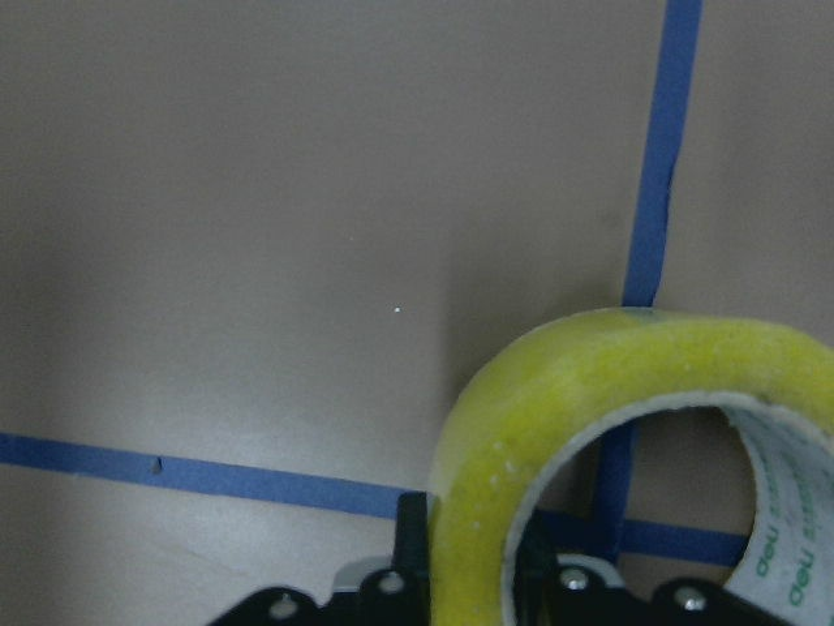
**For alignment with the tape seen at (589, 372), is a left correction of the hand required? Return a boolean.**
false

